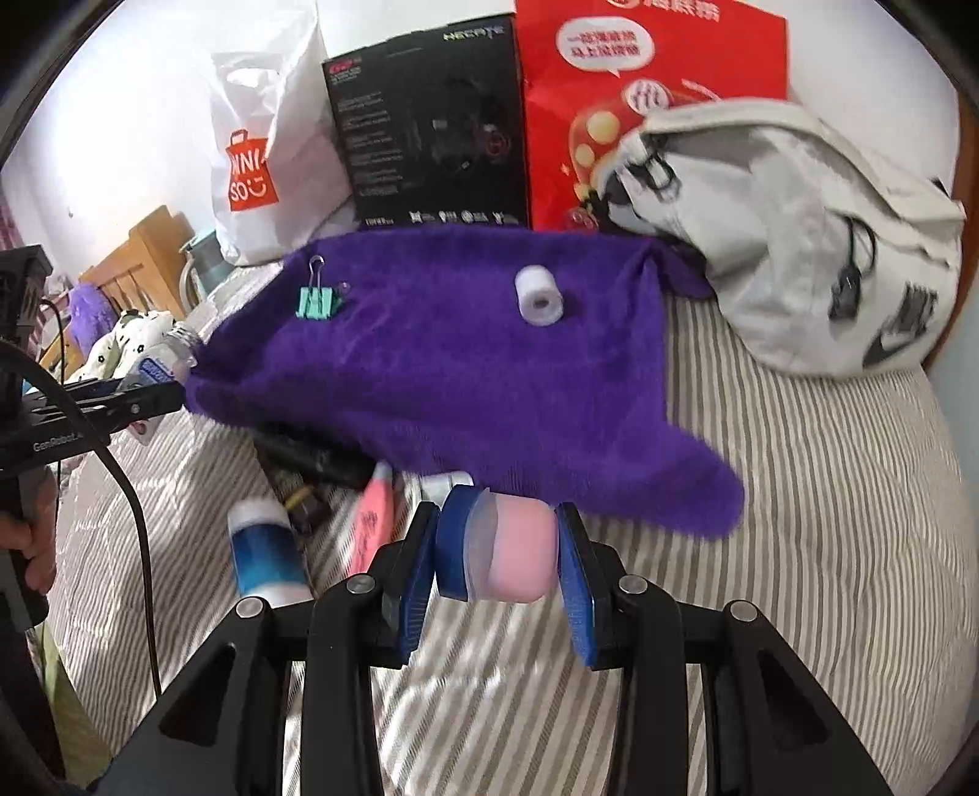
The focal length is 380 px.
### Can you tell me if the white tape roll is too wide for a gripper that opens to 6 cm? Reply YES or NO.
NO

### How far should the white tape roll near (542, 305) move left/right, up/down and forward/back, in the camera's frame, to reach where the purple towel near (429, 371) is? No need to be exact.
left by 7 cm, then down by 5 cm, then back by 1 cm

